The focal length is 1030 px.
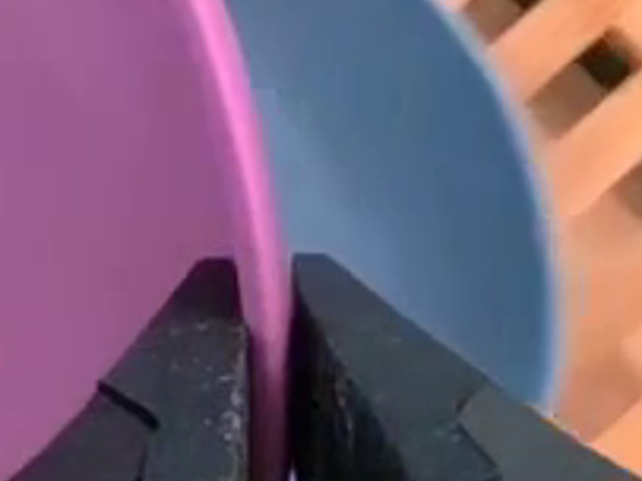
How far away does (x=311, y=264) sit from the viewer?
10.5 centimetres

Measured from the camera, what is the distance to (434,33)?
8.60 inches

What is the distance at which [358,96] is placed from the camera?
0.236 metres

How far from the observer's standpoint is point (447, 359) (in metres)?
0.084

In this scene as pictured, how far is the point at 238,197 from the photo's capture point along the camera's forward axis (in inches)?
3.50

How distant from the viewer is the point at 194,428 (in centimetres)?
6.9

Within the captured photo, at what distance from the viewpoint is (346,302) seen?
0.095m

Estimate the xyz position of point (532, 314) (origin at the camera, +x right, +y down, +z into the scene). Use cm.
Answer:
(4.1, 1.4, 21.6)

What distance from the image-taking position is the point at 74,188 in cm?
12.5

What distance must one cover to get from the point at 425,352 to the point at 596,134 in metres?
0.174

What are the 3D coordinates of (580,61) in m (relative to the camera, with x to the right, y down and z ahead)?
(0.060, -0.043, 0.250)

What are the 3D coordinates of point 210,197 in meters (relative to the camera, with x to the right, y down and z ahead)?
(-0.012, -0.005, 0.111)

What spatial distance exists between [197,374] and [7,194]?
6.5 centimetres

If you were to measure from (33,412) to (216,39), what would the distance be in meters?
0.070

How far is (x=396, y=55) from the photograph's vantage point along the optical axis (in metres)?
0.227

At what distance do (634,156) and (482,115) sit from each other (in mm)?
46

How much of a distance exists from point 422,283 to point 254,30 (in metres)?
0.070
